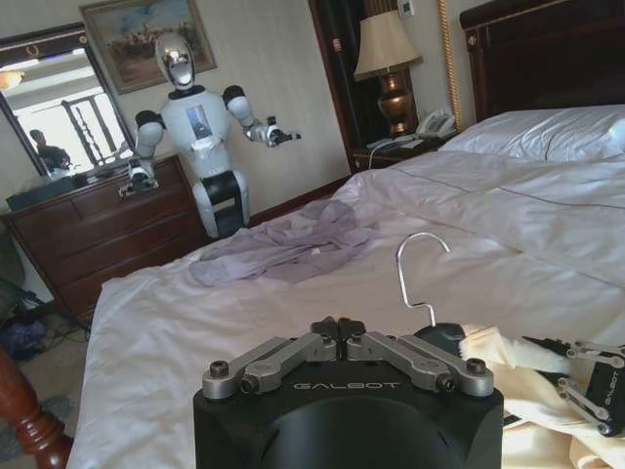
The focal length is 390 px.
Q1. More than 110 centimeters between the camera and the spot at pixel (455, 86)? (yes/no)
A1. yes

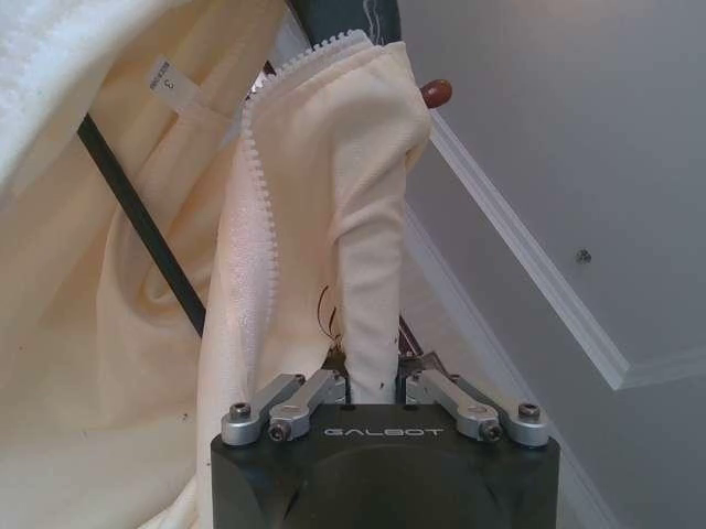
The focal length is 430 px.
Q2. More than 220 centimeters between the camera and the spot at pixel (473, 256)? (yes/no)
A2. yes

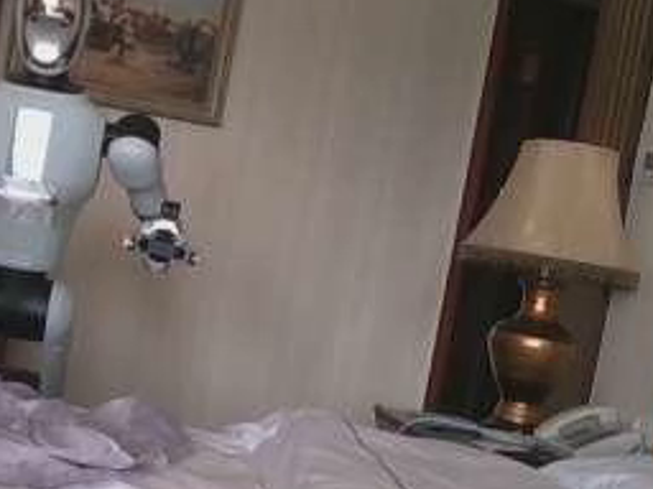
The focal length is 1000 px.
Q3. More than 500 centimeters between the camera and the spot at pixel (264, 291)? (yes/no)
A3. no

